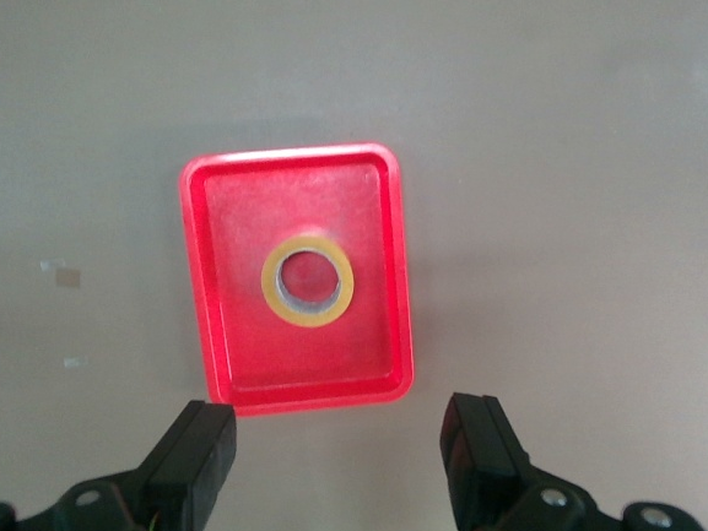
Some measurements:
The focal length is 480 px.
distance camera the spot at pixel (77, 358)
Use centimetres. 63.5 cm
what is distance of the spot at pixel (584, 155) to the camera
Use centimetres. 59.6 cm
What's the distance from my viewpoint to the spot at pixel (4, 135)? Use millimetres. 583 mm
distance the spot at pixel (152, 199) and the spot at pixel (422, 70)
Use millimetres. 372 mm
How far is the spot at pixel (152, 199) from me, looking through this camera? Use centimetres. 60.0 cm
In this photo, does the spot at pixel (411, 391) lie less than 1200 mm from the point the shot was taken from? yes
